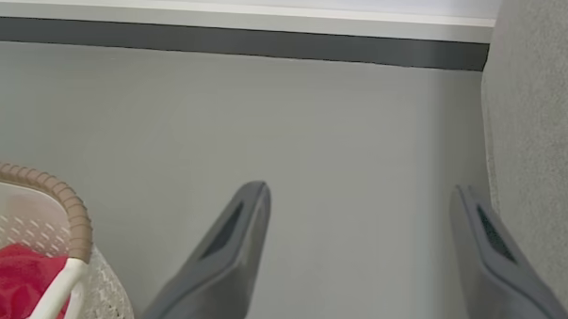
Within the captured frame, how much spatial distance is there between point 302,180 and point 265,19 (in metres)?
0.196

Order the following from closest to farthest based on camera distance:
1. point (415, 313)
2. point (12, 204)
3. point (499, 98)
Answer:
1. point (499, 98)
2. point (12, 204)
3. point (415, 313)

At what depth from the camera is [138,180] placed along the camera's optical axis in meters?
0.487

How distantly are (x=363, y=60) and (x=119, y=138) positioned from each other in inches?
11.29

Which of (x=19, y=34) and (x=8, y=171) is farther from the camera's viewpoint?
(x=19, y=34)

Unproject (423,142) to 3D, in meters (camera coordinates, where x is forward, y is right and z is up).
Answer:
(0.482, 0.148, 0.019)

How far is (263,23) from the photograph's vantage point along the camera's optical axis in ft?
1.774

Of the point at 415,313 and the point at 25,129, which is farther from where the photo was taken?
the point at 25,129

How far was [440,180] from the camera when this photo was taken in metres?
0.451

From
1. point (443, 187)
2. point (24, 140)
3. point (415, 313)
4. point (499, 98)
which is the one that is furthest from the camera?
point (24, 140)

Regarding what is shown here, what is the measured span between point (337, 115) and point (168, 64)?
0.219 metres

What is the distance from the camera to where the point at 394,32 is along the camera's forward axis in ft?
1.680

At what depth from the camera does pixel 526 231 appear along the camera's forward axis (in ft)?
0.690

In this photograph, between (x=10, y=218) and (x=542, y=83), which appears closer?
(x=542, y=83)

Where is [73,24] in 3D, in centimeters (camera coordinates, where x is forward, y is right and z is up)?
(61.5, -25.5, 16.5)

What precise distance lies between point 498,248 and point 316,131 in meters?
0.425

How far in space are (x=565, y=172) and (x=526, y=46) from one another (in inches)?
3.88

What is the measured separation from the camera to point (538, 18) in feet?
0.753

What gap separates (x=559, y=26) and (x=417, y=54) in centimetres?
34.2

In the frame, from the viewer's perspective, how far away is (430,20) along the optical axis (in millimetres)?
497

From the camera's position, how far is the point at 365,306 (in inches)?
15.12

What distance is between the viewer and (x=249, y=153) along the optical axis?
496mm

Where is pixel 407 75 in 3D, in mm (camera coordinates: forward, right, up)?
(544, 147, 102)
